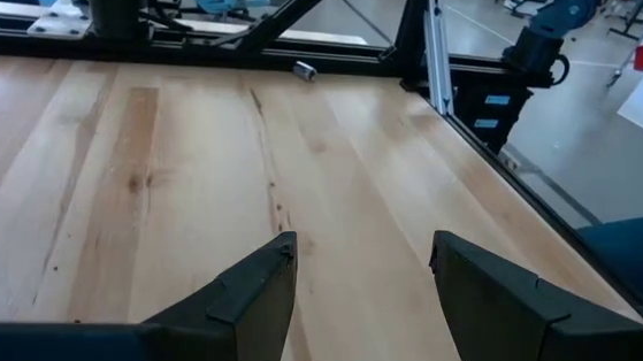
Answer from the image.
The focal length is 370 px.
I want to know how far the surface at x=426, y=260 is from the camera. A rough figure will do. Reply in plain English.

The camera's distance to the surface at x=426, y=260 comes out to 255 mm.

I'd like the distance from the camera to the surface at x=604, y=314. A rough figure will do. Reply in plain English.

The surface at x=604, y=314 is at a depth of 59 mm.

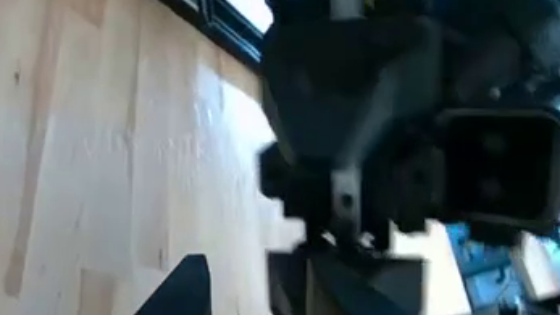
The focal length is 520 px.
I want to know how far the surface at x=363, y=44 is from the camera. A rough figure will do. Reply in plain English.

The camera's distance to the surface at x=363, y=44 comes out to 184 mm.

I'd like the distance from the camera to the surface at x=331, y=107. A rough figure will do. Reply in plain English.

The surface at x=331, y=107 is at a depth of 180 mm.

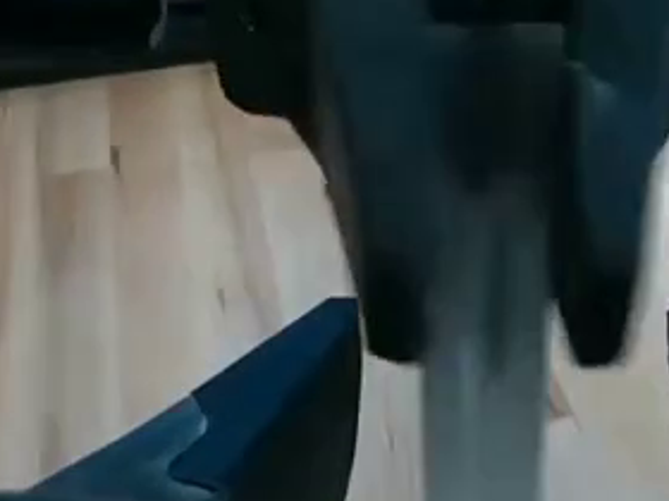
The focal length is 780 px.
I want to know how far the surface at x=328, y=456 is from the camera. A rough figure will do. Reply in plain English.

The camera's distance to the surface at x=328, y=456 comes out to 89 mm.

I'd like the distance from the camera to the surface at x=235, y=330. A rough figure will do. Reply in plain English.

The surface at x=235, y=330 is at a depth of 435 mm.

